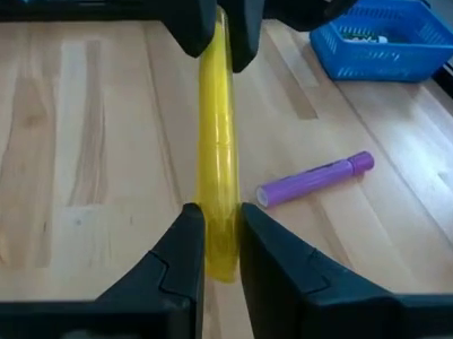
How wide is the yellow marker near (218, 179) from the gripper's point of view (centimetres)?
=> Roughly 1.1 cm.
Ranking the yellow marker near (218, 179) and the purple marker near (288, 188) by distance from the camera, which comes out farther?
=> The purple marker lies farther out.
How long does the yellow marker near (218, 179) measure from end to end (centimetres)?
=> Maybe 7.5 cm.
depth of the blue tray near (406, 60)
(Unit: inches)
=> 16.4 in, roughly.
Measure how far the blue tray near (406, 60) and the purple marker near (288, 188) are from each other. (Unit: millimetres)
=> Straight line: 242 mm.
